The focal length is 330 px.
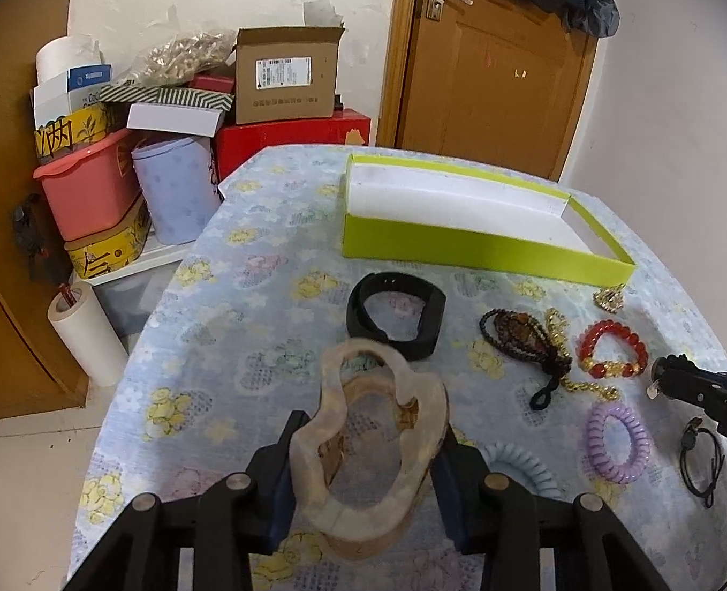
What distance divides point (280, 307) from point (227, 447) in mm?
91

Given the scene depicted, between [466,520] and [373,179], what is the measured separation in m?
0.337

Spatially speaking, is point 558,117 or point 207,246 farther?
point 558,117

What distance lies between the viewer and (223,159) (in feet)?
2.322

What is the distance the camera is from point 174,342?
0.165 meters

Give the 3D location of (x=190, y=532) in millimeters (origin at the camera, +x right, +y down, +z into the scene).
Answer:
(-42, 55, 55)

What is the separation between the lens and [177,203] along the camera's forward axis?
0.649 m

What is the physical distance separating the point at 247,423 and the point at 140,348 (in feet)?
0.282

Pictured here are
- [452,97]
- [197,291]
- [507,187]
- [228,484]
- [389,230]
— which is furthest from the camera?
[452,97]

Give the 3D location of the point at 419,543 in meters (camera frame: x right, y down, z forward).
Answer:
(0.022, 0.096, 0.100)

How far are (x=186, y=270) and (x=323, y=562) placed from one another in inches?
8.04

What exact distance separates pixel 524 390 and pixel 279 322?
0.472 feet

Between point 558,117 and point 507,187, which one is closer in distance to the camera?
point 507,187

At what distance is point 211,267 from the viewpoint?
0.219 m

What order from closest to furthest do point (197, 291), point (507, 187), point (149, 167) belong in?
point (197, 291), point (507, 187), point (149, 167)

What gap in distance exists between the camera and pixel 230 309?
18.9cm

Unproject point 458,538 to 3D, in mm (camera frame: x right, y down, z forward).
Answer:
(22, 55, 58)

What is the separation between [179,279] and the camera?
0.678 ft

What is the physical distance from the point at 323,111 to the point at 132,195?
518 mm

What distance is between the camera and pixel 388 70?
0.830 m

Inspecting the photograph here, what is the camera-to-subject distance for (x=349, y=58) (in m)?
0.787

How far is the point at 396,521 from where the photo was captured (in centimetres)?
7.2

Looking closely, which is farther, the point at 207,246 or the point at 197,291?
the point at 207,246
